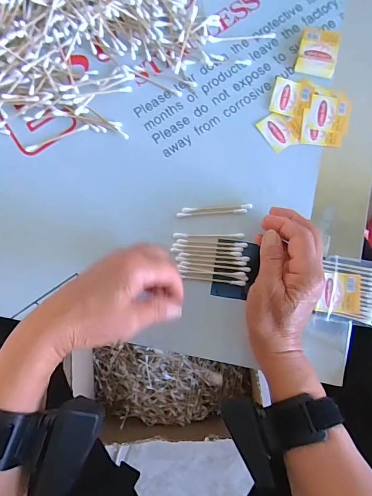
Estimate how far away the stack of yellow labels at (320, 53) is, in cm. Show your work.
Edges: (322, 29), (313, 76)
True size ≈ 5.2 cm
Size in pixels = √((322 - 313)² + (76 - 29)²) = 48 px
Focal length ≈ 350 px
Distance = focal length × true size / size in pixels = 350 × 5.2 / 48 = 37.9 cm
